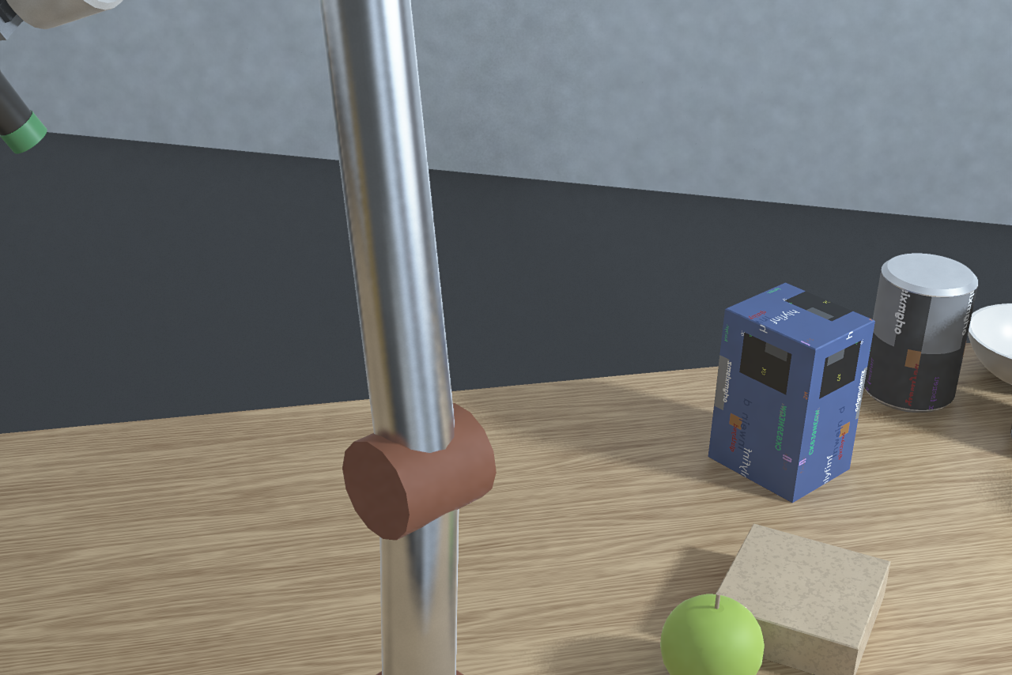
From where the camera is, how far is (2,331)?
2.97 m

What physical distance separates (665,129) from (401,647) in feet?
10.18

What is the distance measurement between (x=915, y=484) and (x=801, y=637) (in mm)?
242

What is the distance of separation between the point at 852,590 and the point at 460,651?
0.25 metres

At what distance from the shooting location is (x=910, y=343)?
109.5cm

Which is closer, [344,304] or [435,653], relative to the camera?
[435,653]

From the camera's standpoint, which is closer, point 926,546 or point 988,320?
point 926,546

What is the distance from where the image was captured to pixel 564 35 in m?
3.64

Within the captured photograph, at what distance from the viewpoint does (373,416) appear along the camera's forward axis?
68.0 cm

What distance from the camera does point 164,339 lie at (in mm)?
2965

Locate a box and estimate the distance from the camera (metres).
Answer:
(789,390), 0.975 metres

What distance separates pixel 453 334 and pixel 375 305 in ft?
7.79

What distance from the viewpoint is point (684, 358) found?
2.96 metres

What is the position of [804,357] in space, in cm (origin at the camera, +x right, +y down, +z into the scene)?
(20.3, 1.4, 95.6)

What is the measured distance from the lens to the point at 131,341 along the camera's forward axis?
295.4cm

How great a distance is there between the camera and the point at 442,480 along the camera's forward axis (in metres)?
0.68

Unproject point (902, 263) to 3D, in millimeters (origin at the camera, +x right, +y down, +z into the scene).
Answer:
(314, -59, 1113)

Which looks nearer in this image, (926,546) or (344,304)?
(926,546)
